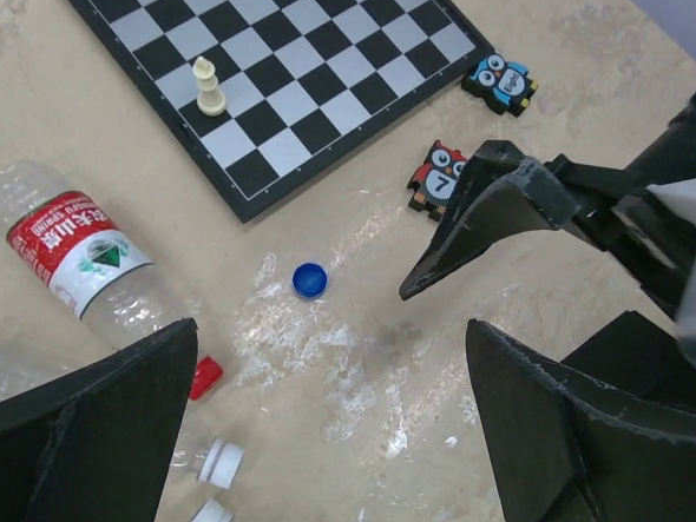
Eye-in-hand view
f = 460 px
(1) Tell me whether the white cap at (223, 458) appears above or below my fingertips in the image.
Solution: Below
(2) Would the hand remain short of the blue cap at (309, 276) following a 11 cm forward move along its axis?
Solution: Yes
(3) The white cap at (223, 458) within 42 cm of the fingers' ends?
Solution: Yes
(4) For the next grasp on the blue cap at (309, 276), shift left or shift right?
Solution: left
